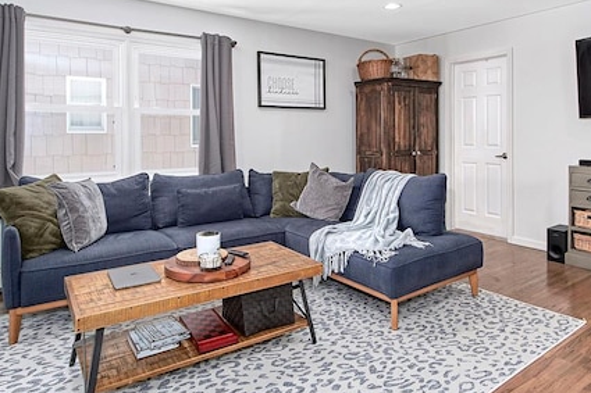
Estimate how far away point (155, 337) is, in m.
2.29
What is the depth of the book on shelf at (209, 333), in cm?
238.1
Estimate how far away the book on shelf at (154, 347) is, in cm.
219.7
